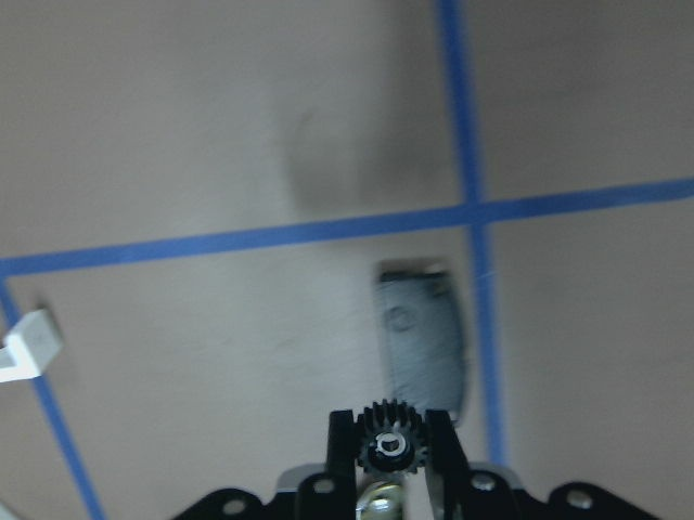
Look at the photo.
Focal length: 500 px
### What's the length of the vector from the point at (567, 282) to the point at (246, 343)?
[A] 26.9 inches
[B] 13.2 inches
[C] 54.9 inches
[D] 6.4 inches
D

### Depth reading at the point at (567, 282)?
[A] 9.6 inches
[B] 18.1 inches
A

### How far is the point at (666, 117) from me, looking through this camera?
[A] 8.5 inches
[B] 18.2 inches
A

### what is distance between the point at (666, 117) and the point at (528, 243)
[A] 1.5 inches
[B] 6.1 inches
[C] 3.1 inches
C

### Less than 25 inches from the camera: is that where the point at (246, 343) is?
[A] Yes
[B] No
A

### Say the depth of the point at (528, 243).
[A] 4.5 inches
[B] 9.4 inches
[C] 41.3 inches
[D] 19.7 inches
B

